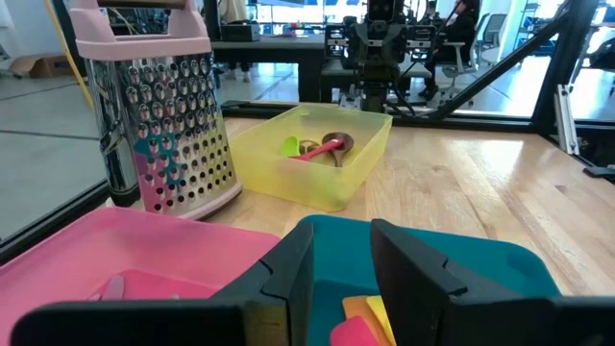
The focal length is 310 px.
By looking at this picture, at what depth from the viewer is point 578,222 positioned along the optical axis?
15.03 inches

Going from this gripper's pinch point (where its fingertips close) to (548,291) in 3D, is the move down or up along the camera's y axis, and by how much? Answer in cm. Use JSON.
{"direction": "down", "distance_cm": 5.7}

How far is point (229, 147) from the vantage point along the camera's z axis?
1.317ft

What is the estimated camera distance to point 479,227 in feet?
1.22

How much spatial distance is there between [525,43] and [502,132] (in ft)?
0.60

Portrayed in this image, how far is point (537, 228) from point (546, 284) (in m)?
0.20

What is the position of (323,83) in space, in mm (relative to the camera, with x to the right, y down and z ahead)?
(46, -322, 1073)

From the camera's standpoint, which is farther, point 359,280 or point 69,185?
point 69,185

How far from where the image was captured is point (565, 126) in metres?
0.61

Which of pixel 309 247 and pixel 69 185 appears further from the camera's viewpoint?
pixel 69 185

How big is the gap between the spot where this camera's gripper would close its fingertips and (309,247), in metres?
0.03

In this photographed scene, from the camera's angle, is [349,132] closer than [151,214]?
No

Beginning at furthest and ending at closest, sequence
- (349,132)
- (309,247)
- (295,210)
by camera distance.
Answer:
(349,132)
(295,210)
(309,247)

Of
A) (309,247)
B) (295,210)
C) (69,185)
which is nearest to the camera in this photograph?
(309,247)

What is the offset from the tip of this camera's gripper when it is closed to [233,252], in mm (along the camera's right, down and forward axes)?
(-76, 46, 159)

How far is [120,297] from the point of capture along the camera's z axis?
0.27 metres

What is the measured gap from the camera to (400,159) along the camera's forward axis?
21.87 inches

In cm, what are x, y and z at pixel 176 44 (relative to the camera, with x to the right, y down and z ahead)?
(-13.0, -12.8, 30.1)

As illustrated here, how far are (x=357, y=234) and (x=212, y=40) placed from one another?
3.562 feet

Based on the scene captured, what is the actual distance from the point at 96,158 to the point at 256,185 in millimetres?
2578

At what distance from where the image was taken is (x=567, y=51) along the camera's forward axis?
60.5 cm

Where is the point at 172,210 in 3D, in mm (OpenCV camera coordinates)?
(-154, 39, 347)

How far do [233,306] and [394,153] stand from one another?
0.57m

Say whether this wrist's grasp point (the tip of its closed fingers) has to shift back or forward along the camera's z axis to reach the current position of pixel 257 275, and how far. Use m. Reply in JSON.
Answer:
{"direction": "back", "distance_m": 0.042}

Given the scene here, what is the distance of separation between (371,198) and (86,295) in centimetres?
33.3

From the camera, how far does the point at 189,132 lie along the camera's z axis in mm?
338

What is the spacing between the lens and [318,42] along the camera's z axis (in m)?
1.03
